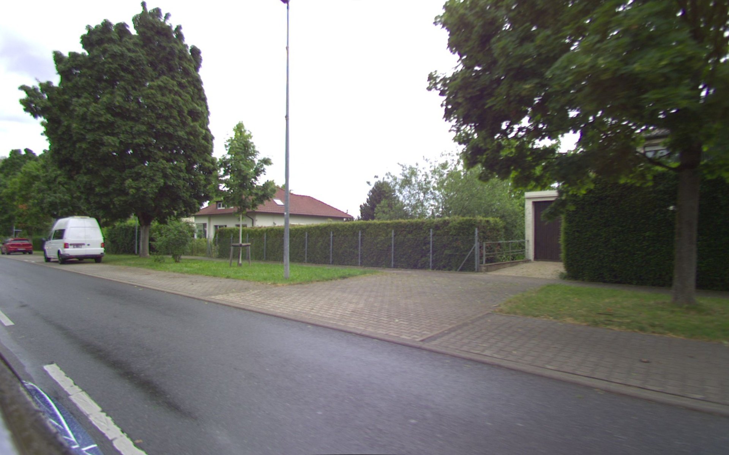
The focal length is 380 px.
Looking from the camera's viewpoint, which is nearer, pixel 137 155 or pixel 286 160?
pixel 286 160

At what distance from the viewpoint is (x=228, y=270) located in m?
14.3

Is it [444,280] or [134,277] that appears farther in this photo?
[134,277]

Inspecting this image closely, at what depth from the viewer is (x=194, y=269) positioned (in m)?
15.2

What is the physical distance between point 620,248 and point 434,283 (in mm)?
4878

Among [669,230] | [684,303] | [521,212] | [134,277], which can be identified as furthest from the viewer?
[521,212]

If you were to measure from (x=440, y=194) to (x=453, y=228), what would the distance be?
3934mm

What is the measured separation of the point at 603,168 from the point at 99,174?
1030 inches

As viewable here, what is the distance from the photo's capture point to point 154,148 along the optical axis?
2074cm

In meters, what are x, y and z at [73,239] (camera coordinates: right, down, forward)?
(-14.87, 0.68, 19.76)

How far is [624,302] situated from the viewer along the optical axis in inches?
266

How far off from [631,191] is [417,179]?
341 inches

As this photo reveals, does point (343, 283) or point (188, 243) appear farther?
point (188, 243)

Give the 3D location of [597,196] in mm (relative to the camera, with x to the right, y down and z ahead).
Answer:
(6519, -795, 10358)

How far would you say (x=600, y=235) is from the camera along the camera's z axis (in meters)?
10.3

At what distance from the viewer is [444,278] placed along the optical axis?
1149 centimetres

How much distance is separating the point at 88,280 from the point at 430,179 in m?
14.4

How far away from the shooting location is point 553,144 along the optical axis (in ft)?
24.8

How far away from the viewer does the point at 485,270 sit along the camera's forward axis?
1289 centimetres

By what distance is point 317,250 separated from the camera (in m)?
18.9

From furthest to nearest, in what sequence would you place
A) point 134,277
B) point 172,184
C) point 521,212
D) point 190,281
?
point 172,184, point 521,212, point 134,277, point 190,281

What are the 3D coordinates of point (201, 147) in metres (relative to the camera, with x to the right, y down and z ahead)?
(-9.49, -4.60, 22.82)

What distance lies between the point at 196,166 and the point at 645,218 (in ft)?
73.3
